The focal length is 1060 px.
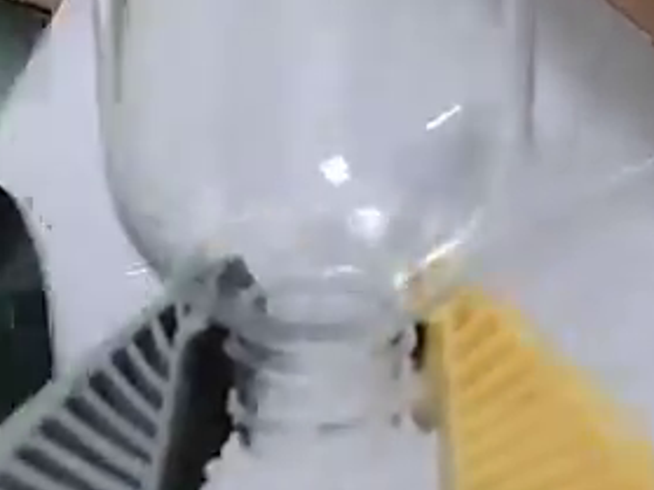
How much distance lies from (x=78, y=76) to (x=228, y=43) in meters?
0.530

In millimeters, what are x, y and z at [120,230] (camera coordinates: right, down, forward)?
(-102, -7, 530)

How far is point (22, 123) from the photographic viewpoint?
0.662 meters

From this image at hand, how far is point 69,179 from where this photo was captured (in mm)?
592

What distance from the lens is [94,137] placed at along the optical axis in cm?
57.9

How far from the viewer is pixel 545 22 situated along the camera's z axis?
0.332 meters

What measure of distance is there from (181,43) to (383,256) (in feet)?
0.098

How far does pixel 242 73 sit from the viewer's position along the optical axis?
10.3 cm

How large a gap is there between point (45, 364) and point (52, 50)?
20.9cm

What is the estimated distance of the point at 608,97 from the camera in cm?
30.6

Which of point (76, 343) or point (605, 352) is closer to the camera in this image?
point (605, 352)

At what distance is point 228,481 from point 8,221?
25.8 cm

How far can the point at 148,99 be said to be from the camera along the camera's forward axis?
0.107m

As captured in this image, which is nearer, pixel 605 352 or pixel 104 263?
pixel 605 352

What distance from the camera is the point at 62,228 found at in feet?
1.918

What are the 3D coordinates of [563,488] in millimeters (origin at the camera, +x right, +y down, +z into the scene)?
(21, 22, 97)

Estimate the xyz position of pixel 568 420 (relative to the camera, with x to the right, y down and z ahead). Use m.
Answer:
(0.023, 0.017, 0.103)

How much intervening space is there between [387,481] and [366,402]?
24.1cm

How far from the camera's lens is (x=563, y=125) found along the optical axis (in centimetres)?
31.8
